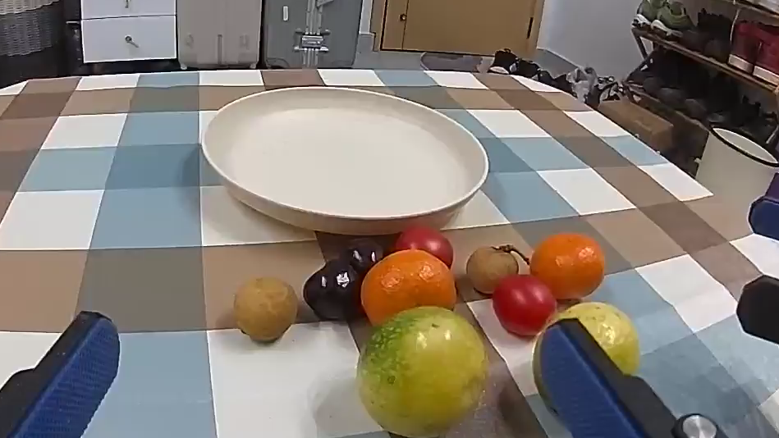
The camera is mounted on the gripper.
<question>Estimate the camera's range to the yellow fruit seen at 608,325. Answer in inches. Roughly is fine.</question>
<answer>9 inches</answer>
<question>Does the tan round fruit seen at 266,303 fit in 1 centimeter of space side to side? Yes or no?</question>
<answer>no</answer>
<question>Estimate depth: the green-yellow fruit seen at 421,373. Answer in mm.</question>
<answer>200 millimeters</answer>
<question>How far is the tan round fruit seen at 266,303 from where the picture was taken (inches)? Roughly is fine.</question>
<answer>11 inches</answer>
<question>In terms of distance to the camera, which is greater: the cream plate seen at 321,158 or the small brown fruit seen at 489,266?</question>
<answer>the cream plate</answer>
